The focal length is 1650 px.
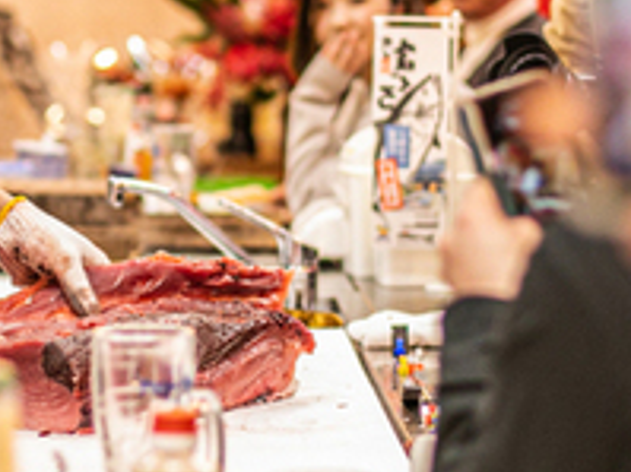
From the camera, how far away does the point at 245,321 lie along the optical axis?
2237 mm

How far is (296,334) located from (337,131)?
2.06m

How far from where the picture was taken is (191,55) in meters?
5.35

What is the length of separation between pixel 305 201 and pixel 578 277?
3209 millimetres

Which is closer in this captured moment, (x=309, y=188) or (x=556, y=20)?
(x=556, y=20)

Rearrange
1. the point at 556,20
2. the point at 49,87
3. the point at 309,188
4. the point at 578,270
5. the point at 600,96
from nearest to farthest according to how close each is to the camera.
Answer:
the point at 600,96 < the point at 578,270 < the point at 556,20 < the point at 309,188 < the point at 49,87

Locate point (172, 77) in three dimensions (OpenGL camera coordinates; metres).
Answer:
(-0.46, 0.51, -5.31)

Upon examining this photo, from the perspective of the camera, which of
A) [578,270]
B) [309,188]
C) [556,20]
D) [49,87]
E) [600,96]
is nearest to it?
[600,96]

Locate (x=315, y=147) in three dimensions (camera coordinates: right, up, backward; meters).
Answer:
(0.00, 0.23, -4.24)

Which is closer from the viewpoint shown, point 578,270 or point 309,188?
point 578,270

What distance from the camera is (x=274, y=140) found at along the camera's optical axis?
637 centimetres

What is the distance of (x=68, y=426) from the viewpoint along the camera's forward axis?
6.90 ft

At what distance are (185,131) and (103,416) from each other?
3006mm

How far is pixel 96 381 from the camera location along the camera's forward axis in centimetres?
164

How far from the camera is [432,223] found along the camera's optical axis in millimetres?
3245

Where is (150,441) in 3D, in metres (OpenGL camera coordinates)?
(-0.14, -0.18, -1.41)

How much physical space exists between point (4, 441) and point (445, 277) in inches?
18.8

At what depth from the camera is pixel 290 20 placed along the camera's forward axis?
5268 millimetres

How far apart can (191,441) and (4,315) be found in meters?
1.20

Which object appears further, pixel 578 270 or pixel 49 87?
pixel 49 87

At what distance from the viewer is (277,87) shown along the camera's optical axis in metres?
5.49

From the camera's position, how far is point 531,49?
7.64 ft

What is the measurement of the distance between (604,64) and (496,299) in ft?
2.27
